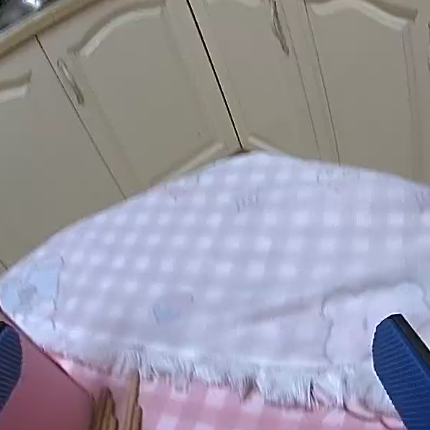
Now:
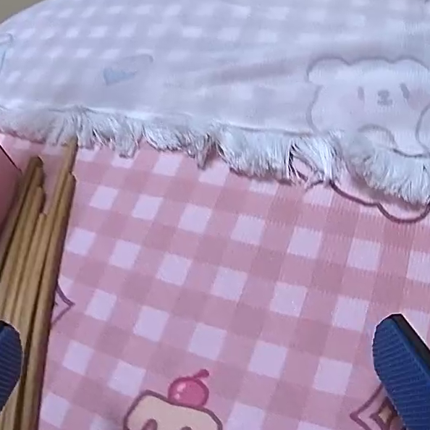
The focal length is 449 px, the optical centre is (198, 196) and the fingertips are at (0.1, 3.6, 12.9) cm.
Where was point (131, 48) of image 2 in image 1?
[173, 284]
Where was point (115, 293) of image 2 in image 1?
out of view
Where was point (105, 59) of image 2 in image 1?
[152, 295]
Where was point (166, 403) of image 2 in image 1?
out of view
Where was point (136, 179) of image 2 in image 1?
[191, 410]
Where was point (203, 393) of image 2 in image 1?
out of view
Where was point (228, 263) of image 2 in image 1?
out of view
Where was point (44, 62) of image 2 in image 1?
[98, 292]
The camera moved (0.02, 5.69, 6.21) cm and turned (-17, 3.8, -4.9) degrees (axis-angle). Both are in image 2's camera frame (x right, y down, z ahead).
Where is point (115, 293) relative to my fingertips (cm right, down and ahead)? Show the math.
In image 1: out of view, so can't triangulate
Depth ≈ 18.2 cm
Right of the camera ≈ -3.5 cm
Down from the camera ≈ 4.0 cm
Offset = (right, down, depth) − fingertips = (-3.5, 4.0, 18.2) − (0.1, 3.6, 12.9) = (-3.6, 0.4, 5.3) cm
Would the fingertips close on that exact spot? no
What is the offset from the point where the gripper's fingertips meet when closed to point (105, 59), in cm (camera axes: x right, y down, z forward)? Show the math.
In image 1: (152, 295)
Lens distortion: too large to triangulate
Depth ≈ 26.9 cm
Right of the camera ≈ -5.9 cm
Down from the camera ≈ -8.6 cm
Offset = (right, down, depth) − fingertips = (-5.9, -8.6, 26.9) − (0.1, 3.6, 12.9) = (-6.0, -12.2, 14.0) cm
Would the fingertips close on that exact spot? no
